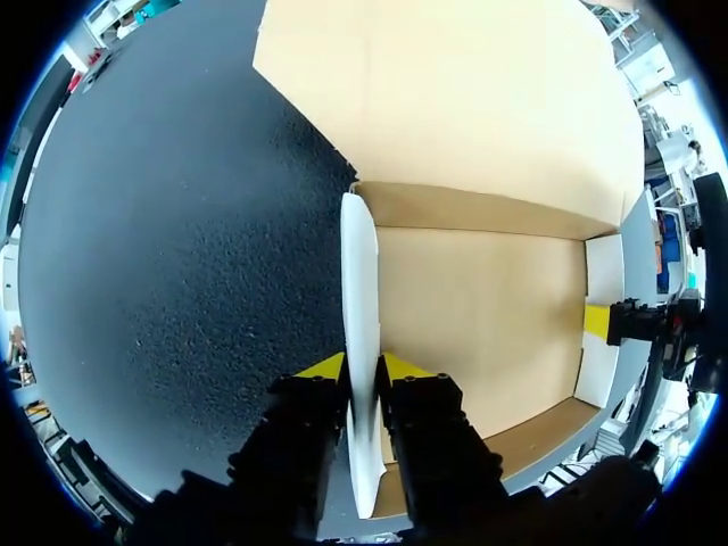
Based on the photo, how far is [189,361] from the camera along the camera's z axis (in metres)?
0.093

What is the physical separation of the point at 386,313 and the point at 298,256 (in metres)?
0.048

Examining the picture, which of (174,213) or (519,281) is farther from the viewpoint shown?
(519,281)

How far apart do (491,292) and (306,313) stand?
0.317 ft

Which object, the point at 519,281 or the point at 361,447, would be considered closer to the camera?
the point at 361,447

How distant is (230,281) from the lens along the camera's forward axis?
0.100 m

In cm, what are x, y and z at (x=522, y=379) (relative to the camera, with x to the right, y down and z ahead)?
(10.0, 7.2, 11.7)

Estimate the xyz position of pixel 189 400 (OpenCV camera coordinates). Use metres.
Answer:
(-0.098, 0.075, 0.091)

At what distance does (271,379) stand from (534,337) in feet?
0.500

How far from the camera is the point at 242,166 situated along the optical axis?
0.104 meters

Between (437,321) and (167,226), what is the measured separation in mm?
151

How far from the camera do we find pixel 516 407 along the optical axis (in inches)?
4.53

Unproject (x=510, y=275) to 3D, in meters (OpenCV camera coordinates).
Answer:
(0.082, 0.005, 0.120)

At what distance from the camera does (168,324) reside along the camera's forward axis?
93mm

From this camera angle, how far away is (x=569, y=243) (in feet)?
0.432

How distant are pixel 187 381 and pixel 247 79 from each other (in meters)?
0.187

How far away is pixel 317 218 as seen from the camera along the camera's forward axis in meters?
0.108

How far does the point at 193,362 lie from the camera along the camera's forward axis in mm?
94

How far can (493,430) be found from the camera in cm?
11.3

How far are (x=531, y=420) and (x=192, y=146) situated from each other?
0.937 ft
